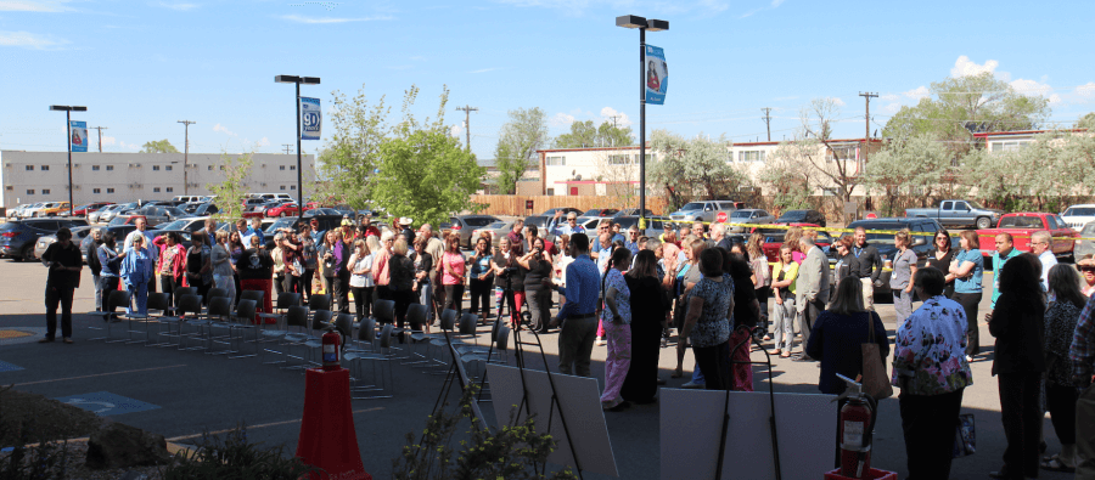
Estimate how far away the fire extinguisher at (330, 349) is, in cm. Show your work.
Edge pixels: (332, 327), (332, 370)
True size ~ 29.8 cm
Apparent size = 370 - 327 = 43 px
Focal length ~ 810 px
Depth = focal length * true size / apparent size = 810 * 29.8 / 43 = 561.3 cm
